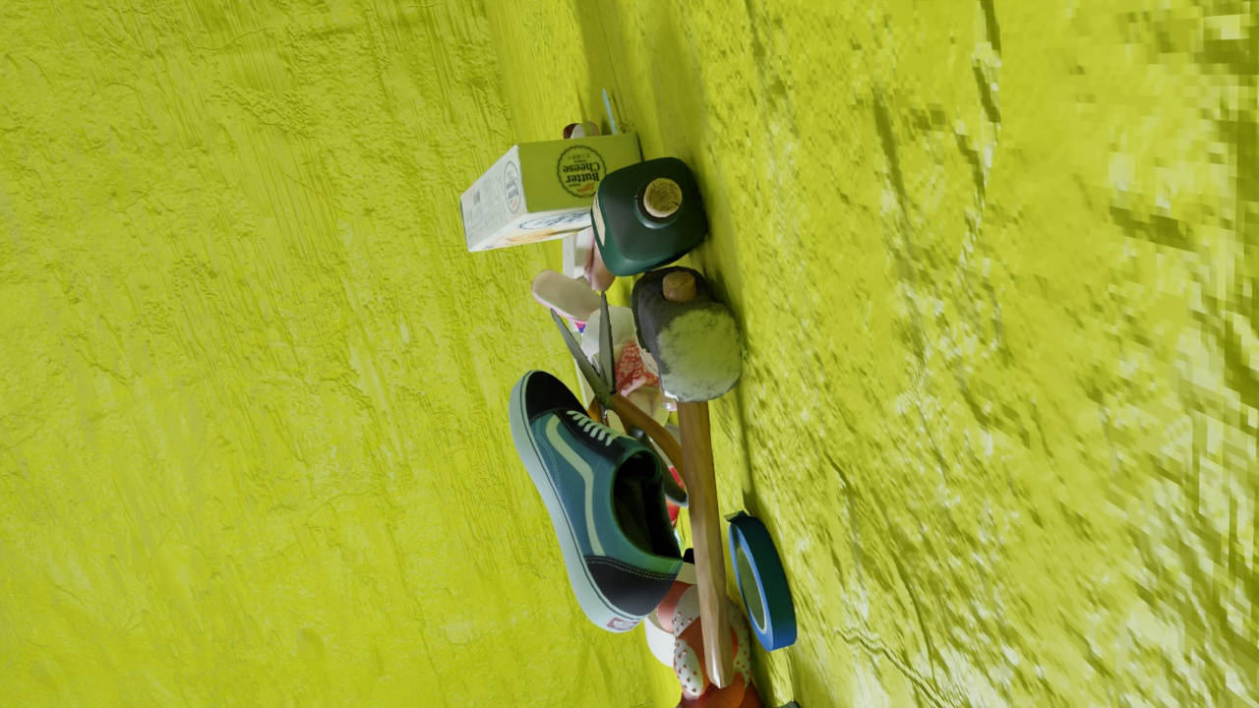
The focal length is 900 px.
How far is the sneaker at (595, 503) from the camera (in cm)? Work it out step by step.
Opposite edges: (528, 371), (632, 628)
Physical size parallel to the image plane ≈ 21.0 cm
Size in pixels = √((632 − 528)² + (628 − 371)²) = 277 px
Distance from the camera = focal length × physical size ÷ size in pixels = 900 × 21.0 ÷ 277 = 68.2 cm
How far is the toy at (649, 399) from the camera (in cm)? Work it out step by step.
Opposite edges: (544, 270), (622, 430)
Physical size parallel to the image plane ≈ 16.4 cm
Size in pixels = √((622 − 544)² + (430 − 270)²) = 178 px
Distance from the camera = focal length × physical size ÷ size in pixels = 900 × 16.4 ÷ 178 = 82.9 cm
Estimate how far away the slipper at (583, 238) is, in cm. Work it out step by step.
Opposite edges: (581, 122), (579, 332)
Physical size parallel to the image plane ≈ 22.3 cm
Size in pixels = √((581 − 579)² + (332 − 122)²) = 210 px
Distance from the camera = focal length × physical size ÷ size in pixels = 900 × 22.3 ÷ 210 = 95.6 cm
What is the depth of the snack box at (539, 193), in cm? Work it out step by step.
Opposite edges: (469, 187), (641, 160)
Physical size parallel to the image plane ≈ 15.3 cm
Size in pixels = √((641 − 469)² + (187 − 160)²) = 174 px
Distance from the camera = focal length × physical size ÷ size in pixels = 900 × 15.3 ÷ 174 = 79.1 cm
